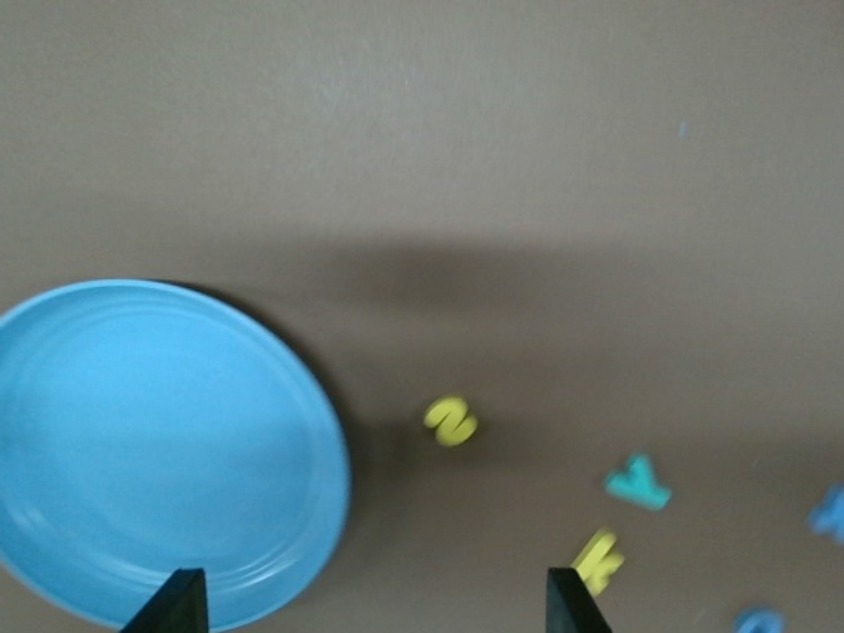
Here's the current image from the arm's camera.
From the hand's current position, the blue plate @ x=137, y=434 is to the left.
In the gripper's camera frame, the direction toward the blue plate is up.
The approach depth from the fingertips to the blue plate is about 134 mm.
